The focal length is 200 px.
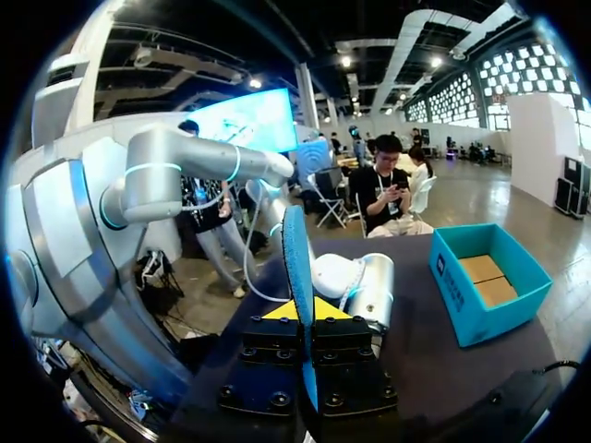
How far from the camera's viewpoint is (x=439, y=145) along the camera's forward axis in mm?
5784

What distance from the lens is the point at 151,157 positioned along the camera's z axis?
23.7 cm

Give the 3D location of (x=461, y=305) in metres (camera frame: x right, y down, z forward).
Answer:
(0.365, 0.189, 0.329)

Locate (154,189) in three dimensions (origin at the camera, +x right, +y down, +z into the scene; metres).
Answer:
(-0.262, -0.064, 0.250)

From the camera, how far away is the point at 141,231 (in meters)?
0.432

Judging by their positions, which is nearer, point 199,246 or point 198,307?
point 198,307

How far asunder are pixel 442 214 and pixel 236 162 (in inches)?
126.55

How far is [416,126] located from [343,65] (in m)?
3.622

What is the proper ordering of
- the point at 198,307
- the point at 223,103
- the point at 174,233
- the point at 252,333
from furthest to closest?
the point at 174,233
the point at 198,307
the point at 223,103
the point at 252,333

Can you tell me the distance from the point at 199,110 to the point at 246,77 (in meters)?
5.046

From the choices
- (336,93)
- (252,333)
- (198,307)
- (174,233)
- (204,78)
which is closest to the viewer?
(252,333)

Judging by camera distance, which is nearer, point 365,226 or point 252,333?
point 252,333

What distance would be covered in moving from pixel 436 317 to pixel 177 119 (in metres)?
3.766

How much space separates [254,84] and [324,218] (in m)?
5.350

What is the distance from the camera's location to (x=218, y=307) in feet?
5.356

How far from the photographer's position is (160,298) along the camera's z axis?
1.753 m

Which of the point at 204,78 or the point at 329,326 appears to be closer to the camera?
the point at 329,326

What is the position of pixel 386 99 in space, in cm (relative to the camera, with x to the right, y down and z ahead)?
(312.3, -512.7, 610.8)

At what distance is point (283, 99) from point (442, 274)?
5.907ft

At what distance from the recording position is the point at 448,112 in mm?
4962

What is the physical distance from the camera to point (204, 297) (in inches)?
70.48

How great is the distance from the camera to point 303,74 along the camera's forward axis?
4981mm

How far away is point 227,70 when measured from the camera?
406.3cm
